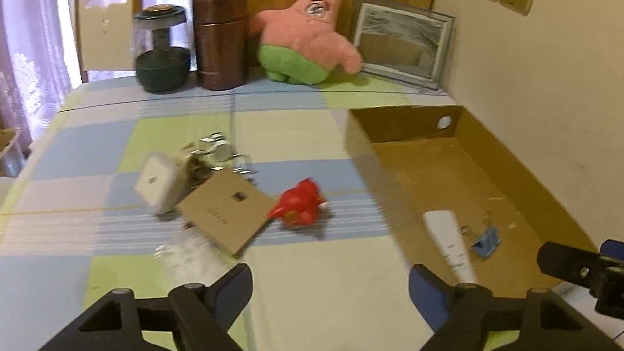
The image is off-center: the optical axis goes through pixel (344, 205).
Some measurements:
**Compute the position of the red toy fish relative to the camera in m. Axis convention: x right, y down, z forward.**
(-0.033, 0.017, 0.352)

